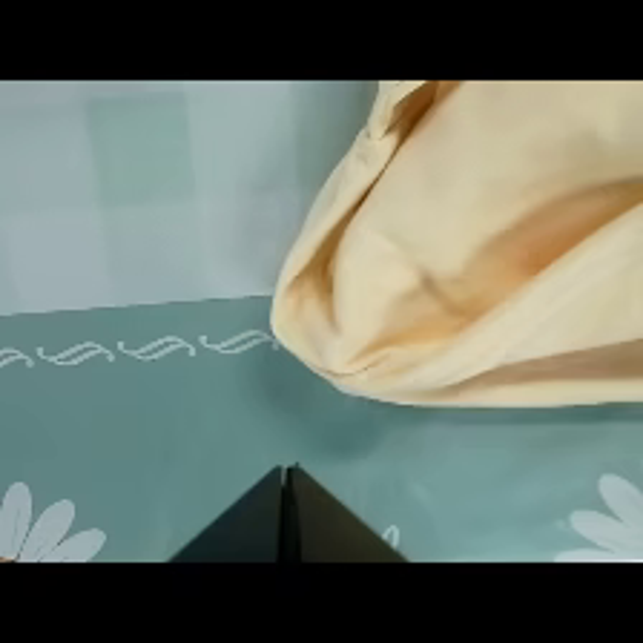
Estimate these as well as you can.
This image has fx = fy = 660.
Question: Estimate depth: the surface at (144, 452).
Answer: That's 298 mm.

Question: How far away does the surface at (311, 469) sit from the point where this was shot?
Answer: It's roughly 295 mm from the lens.

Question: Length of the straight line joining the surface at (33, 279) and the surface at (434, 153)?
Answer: Approximately 171 mm.

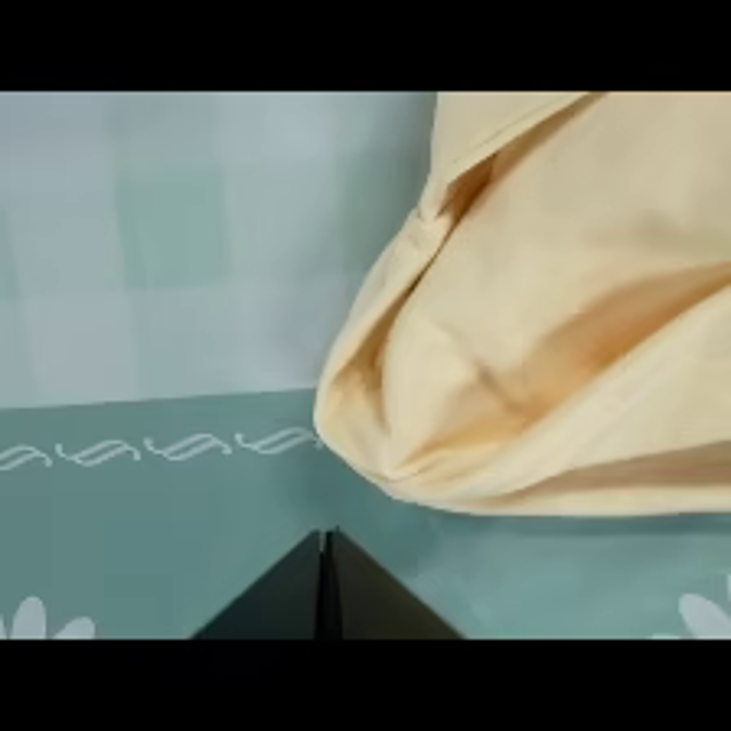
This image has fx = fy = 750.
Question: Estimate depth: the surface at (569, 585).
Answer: That's 293 mm.

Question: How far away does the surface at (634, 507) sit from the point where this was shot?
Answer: It's roughly 276 mm from the lens.

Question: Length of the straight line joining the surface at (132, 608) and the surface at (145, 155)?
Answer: Approximately 178 mm.

